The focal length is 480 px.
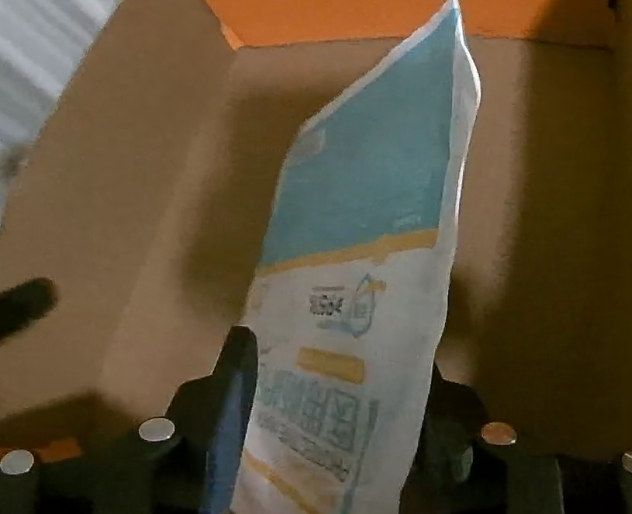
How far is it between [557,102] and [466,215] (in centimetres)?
7.0

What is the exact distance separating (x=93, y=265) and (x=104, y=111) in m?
0.080

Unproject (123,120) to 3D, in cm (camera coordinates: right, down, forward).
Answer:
(-10.2, -7.0, 23.0)

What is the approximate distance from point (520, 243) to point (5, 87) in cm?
39.9

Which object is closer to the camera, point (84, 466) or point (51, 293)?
point (84, 466)

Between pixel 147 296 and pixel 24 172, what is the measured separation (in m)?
0.094

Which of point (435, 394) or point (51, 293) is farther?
point (51, 293)

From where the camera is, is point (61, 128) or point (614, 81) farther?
point (61, 128)

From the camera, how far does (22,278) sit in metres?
0.197

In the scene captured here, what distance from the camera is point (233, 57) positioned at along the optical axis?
285mm

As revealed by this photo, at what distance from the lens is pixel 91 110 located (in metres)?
0.212

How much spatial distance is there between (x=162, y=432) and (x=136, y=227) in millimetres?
190

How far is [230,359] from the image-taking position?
0.105m

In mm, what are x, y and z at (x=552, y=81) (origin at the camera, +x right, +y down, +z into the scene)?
(111, -80, 192)

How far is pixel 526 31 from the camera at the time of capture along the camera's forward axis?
0.660 feet

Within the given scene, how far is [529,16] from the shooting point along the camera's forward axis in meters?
0.193

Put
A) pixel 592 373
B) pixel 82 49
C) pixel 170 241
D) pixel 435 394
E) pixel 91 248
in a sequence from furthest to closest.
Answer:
pixel 82 49
pixel 170 241
pixel 91 248
pixel 592 373
pixel 435 394

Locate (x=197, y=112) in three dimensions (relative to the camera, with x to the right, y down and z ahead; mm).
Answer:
(-72, -86, 272)

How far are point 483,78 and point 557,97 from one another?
3.8cm

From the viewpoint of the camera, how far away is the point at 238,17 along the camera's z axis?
0.262 meters

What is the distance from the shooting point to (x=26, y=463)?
7.0 cm

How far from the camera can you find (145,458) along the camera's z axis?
73 mm

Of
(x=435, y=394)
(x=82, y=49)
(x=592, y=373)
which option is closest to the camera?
(x=435, y=394)
